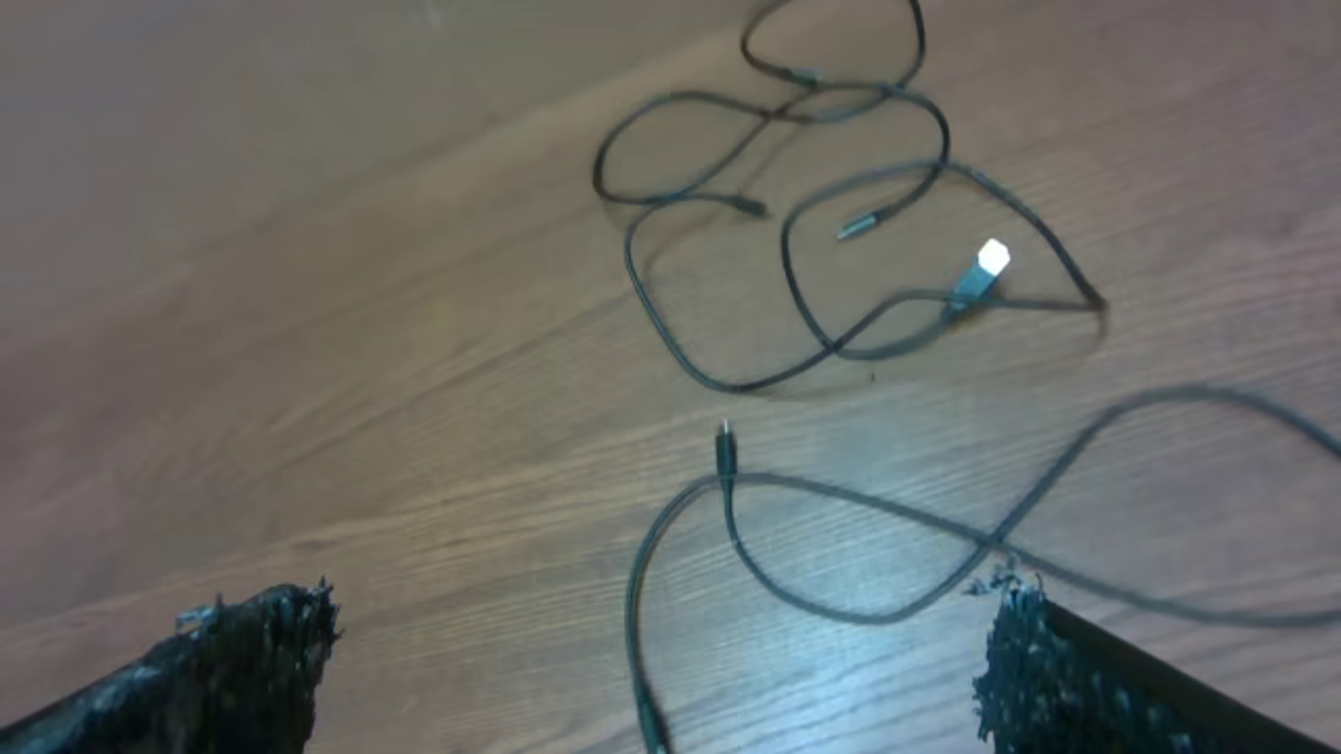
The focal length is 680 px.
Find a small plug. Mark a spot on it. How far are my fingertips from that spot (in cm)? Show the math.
Where the fingertips would meet: pixel (663, 623), depth ≈ 9.5 cm
Small plug: pixel (975, 283), depth ≈ 39.1 cm
Forward = object depth - fingertip depth = 39.1 - 9.5 = 29.6 cm
Right of the fingertips ≈ 17.9 cm
Down from the fingertips ≈ -8.6 cm
Total distance = sqrt(forward^2 + right^2 + down^2) = sqrt(29.6^2 + 17.9^2 + (-8.6)^2) = 35.6 cm
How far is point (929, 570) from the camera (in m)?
0.352
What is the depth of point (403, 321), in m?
0.573
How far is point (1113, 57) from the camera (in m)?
0.464
